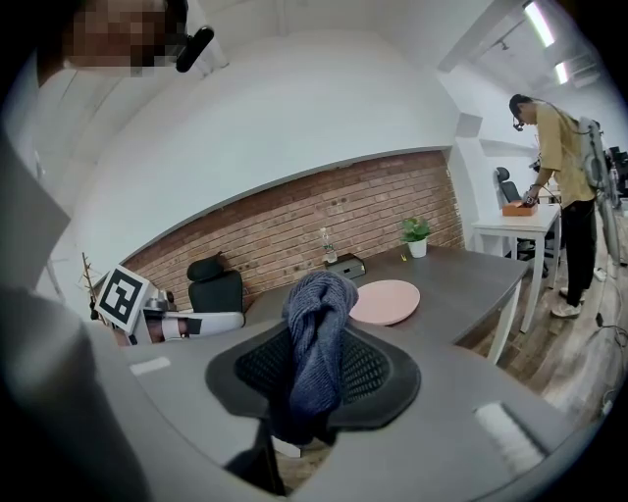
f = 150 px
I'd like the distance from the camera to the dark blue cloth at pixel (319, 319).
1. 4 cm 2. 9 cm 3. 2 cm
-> 2. 9 cm
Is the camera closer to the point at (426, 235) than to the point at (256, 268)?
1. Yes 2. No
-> 1. Yes
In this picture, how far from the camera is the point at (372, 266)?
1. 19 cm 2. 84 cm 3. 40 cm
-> 2. 84 cm
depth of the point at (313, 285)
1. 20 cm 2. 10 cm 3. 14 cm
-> 2. 10 cm
